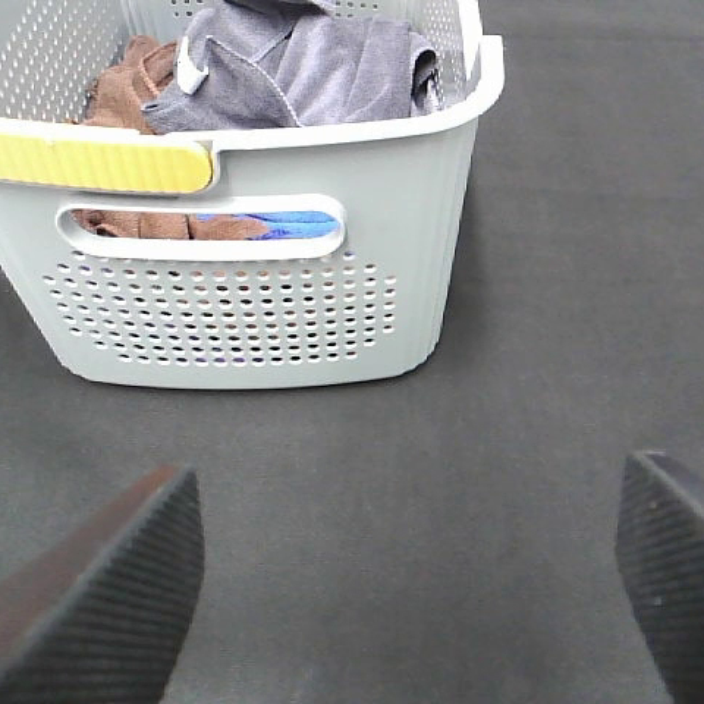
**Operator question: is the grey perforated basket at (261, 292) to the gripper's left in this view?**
Yes

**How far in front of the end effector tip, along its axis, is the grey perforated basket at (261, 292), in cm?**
About 24.3 centimeters

